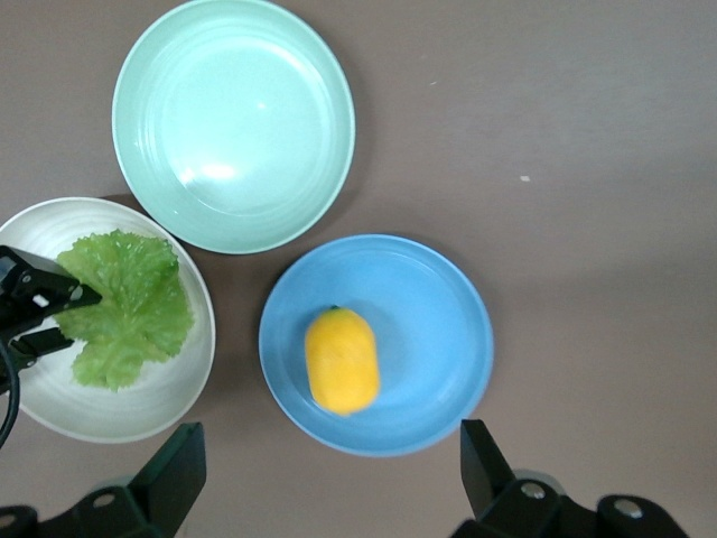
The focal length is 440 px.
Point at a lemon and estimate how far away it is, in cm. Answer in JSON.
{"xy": [342, 359], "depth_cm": 32.8}
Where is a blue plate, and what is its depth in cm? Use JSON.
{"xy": [437, 325], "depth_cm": 37.1}
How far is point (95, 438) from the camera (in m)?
0.385
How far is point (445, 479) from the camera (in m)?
0.410
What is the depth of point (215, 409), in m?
0.416
